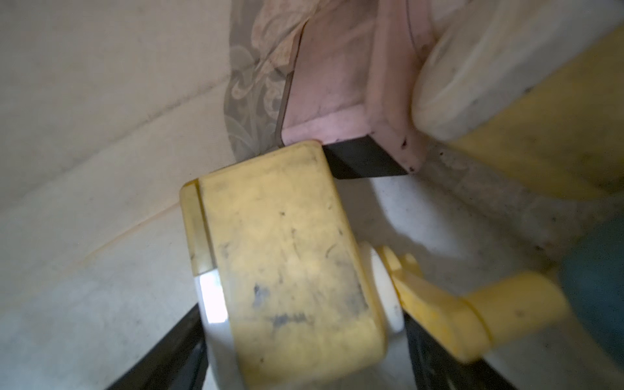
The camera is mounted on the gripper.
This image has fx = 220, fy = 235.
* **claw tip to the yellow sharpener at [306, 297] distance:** 2.5 centimetres
